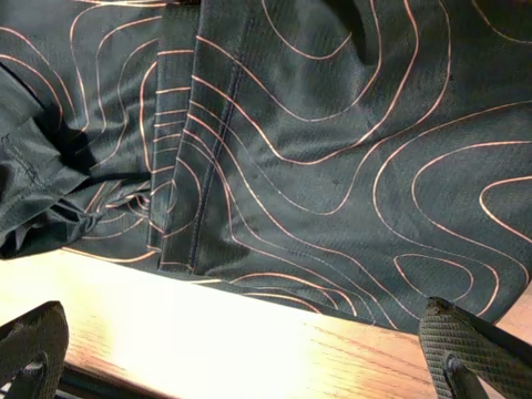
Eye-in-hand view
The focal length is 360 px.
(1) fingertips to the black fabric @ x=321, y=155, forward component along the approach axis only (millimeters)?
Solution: 106 mm.
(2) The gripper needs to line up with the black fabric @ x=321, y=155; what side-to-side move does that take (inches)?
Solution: Right by 1.6 in.
